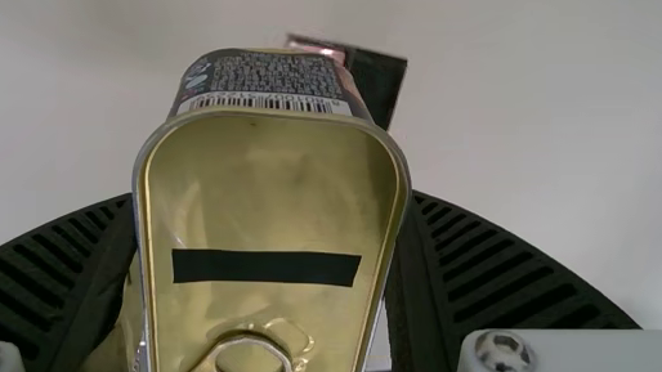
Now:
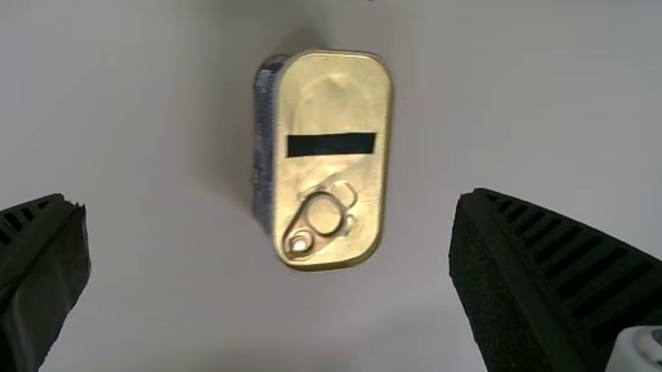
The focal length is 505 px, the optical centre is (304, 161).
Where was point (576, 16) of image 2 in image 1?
[619, 10]
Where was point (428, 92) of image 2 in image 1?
[457, 58]
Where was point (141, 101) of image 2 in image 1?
[172, 11]
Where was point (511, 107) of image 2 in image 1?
[534, 90]
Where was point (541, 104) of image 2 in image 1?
[562, 93]
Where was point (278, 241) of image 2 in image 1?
moved
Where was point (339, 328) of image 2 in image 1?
hidden
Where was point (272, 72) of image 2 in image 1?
moved
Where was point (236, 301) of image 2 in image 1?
hidden
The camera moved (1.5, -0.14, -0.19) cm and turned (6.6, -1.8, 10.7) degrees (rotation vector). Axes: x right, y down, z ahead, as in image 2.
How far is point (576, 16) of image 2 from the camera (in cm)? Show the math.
In image 1: (619, 10)
Lens distortion: small
Without the rotation = (619, 10) rotated by (-6.6, 1.8, -10.7) degrees = (602, 13)
Parallax in x = 602 - 576 = 26 px
Pixels from centre = 602 - 304 = 298 px
Depth = (focal length * move right - pixels from centre * move ahead) / parallax = (505 * 1.5 - 298 * (-0.19)) / 26 = (757.5 - (-56.62)) / 26 = 814.12 / 26 = 31.3 cm
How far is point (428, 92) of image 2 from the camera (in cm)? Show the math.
In image 1: (457, 58)
Lens distortion: small
Without the rotation = (457, 58) rotated by (-6.6, 1.8, -10.7) degrees = (455, 89)
Parallax in x = 455 - 428 = 27 px
Pixels from centre = 455 - 304 = 151 px
Depth = (focal length * move right - pixels from centre * move ahead) / parallax = (505 * 1.5 - 151 * (-0.19)) / 27 = (757.5 - (-28.69)) / 27 = 786.19 / 27 = 29.1 cm
